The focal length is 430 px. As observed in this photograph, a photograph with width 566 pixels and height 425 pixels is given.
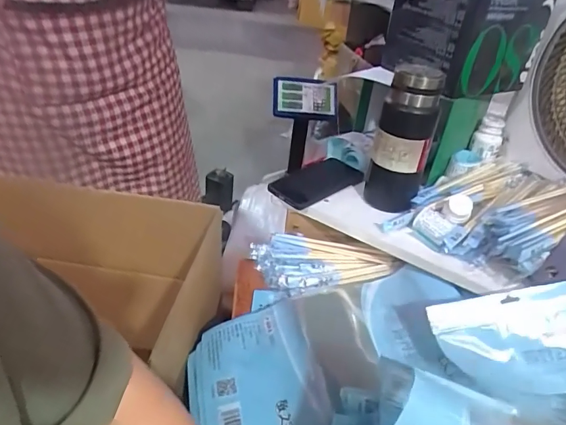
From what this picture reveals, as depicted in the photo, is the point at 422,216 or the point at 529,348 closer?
the point at 529,348

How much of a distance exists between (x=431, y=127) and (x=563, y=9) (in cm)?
29.2

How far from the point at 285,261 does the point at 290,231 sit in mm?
59

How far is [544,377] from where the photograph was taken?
475mm

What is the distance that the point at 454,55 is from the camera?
0.60 m

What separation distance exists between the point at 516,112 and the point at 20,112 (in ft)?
2.74

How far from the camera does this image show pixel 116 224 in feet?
2.45

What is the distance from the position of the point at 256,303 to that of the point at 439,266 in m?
0.27

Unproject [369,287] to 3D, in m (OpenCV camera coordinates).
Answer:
(0.126, 0.110, 0.632)

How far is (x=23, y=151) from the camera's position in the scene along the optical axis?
713mm

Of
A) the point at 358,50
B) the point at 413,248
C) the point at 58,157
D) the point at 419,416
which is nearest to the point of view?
the point at 419,416

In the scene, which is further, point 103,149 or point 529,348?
point 103,149

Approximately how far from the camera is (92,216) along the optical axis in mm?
750

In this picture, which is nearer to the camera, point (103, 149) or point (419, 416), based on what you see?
point (419, 416)

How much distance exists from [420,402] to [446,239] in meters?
0.29

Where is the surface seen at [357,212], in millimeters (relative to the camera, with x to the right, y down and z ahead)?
(117, 0, 675)

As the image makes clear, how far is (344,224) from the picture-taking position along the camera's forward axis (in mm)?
660

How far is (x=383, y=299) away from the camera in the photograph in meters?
0.61

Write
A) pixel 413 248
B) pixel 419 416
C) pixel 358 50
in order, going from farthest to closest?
pixel 358 50 > pixel 413 248 > pixel 419 416

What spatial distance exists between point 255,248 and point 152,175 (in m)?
0.29

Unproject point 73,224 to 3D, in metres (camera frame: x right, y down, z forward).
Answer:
(-0.363, 0.021, 0.756)

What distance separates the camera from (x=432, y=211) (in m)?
0.63

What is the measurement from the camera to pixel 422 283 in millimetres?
598
